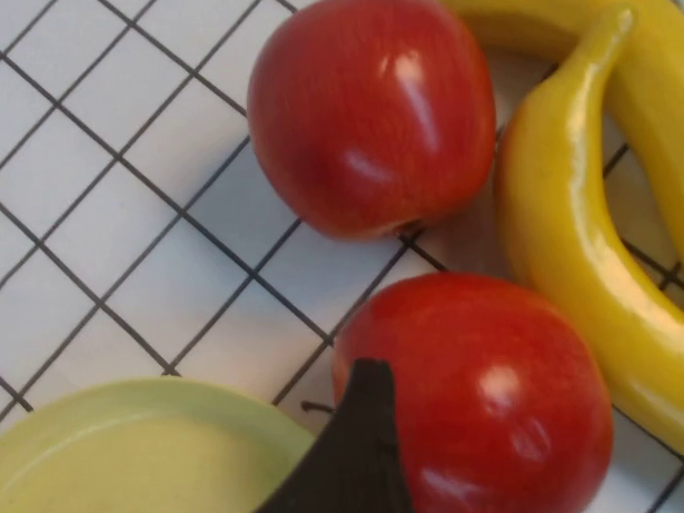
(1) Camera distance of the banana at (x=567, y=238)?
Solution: 21.2 cm.
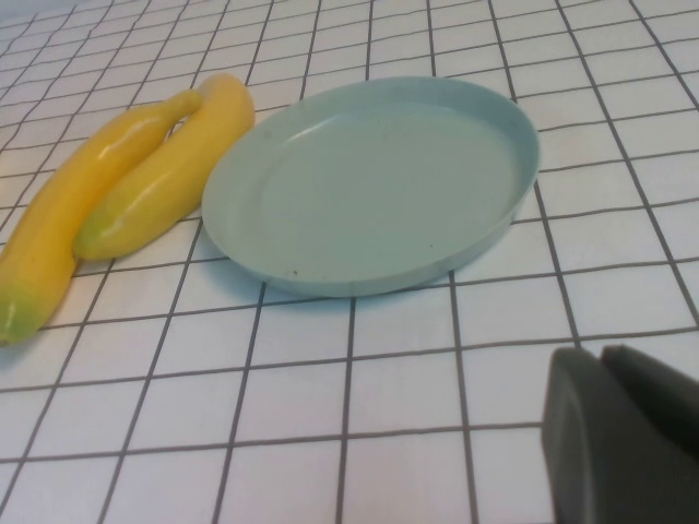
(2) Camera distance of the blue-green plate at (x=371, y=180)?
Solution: 38.2 cm.
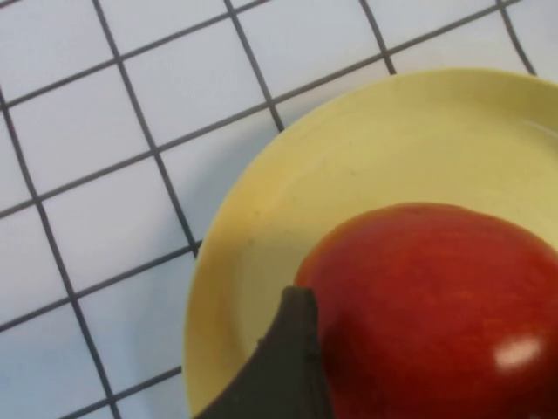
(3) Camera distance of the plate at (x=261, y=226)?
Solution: 20.0 cm.
